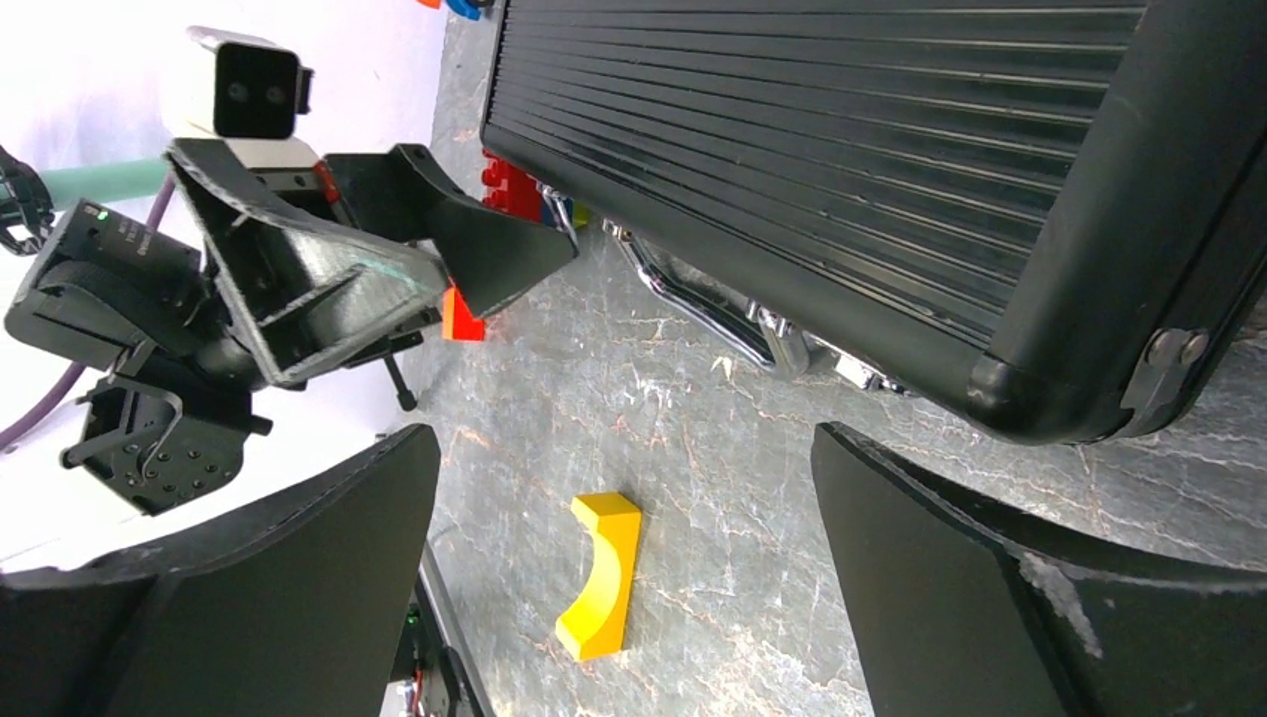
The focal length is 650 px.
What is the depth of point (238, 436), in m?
0.349
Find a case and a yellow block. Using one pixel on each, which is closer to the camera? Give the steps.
Case: at (837, 150), depth ~ 13.3 cm
Yellow block: at (598, 575), depth ~ 32.1 cm
Compare the depths: 13.3 < 32.1
Closer: case
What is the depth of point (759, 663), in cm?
23.8
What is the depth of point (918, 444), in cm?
18.7
